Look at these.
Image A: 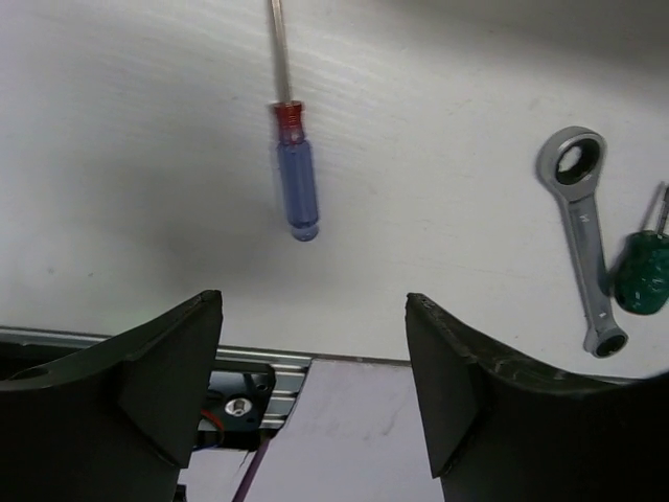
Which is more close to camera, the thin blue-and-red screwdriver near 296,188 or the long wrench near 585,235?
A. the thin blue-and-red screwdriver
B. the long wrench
A
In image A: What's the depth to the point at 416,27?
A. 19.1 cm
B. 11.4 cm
A
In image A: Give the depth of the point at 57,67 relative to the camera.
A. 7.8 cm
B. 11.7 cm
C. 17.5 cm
C
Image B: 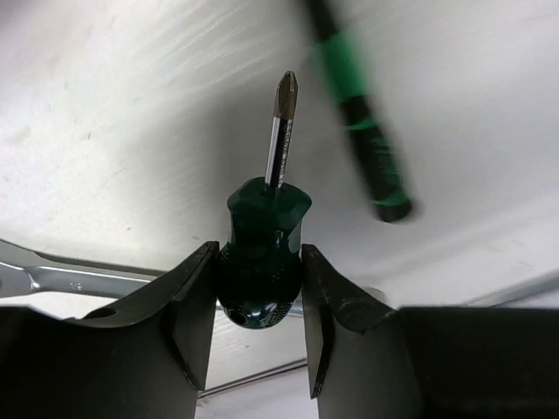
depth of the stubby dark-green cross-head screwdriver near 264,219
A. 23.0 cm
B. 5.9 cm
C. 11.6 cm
C
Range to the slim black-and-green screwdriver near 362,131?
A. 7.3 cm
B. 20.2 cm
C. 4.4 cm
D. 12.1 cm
D
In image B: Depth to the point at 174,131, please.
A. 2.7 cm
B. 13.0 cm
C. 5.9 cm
B
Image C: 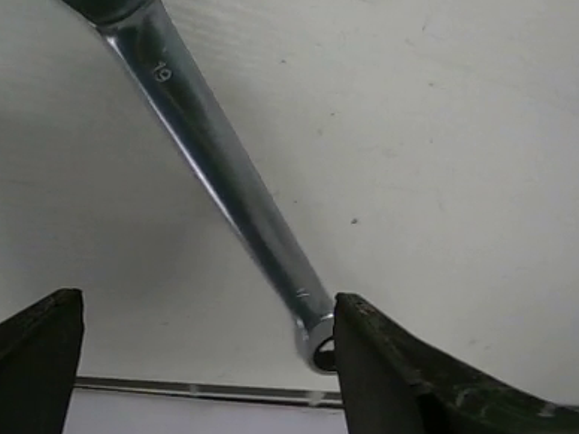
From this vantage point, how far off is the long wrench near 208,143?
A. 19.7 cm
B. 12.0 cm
A
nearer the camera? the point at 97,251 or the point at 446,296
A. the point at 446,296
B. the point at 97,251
B
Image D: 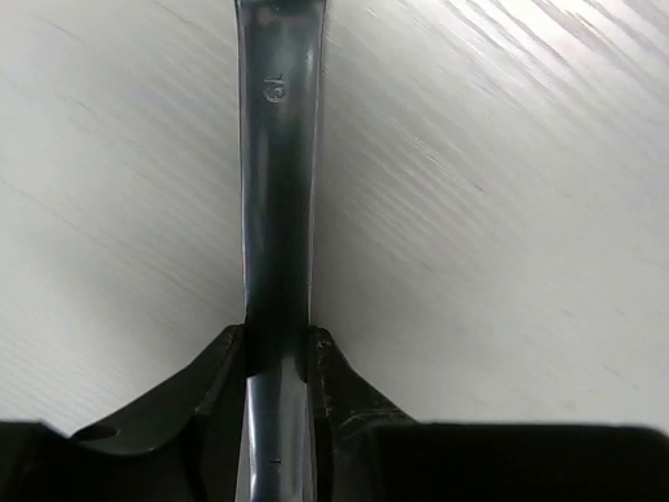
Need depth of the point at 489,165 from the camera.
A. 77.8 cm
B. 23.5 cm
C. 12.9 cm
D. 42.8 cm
C
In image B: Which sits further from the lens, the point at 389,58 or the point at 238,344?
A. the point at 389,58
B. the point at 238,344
B
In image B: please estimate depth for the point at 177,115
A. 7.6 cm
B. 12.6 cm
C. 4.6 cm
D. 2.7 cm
B
